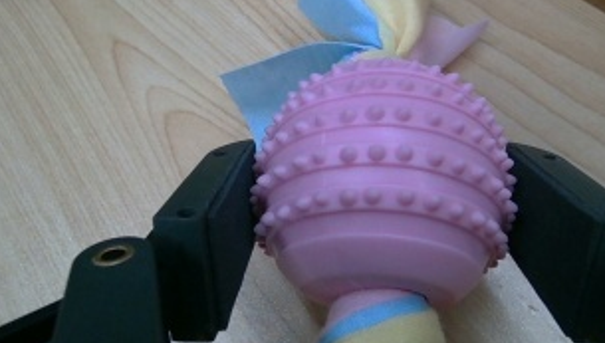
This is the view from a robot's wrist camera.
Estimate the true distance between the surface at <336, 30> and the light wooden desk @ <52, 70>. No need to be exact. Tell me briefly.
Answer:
About 0.12 metres, straight-line.
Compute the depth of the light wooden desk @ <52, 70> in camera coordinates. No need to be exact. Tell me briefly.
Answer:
0.17 metres or so.
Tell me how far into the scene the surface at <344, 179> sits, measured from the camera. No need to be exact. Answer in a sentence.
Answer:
It's 0.07 metres away.
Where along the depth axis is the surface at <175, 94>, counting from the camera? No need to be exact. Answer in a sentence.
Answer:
The surface at <175, 94> sits about 0.16 metres away.
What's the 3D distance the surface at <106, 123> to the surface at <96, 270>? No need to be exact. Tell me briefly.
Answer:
~0.11 metres
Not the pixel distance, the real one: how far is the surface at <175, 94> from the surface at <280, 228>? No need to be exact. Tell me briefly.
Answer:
Roughly 0.10 metres.
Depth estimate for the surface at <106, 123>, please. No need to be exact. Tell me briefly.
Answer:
Close to 0.16 metres.
